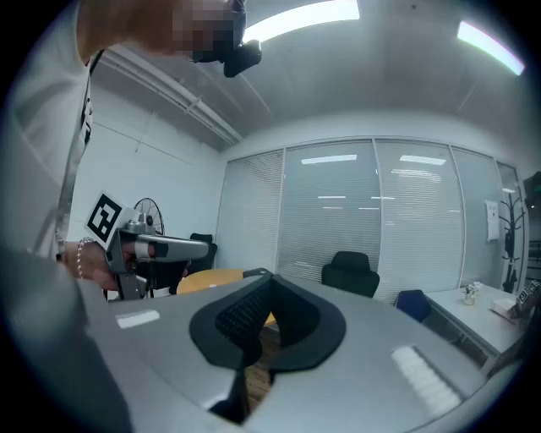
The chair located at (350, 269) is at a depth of 971 mm.
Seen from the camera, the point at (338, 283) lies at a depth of 1023 mm.
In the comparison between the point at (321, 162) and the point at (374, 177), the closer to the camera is the point at (374, 177).
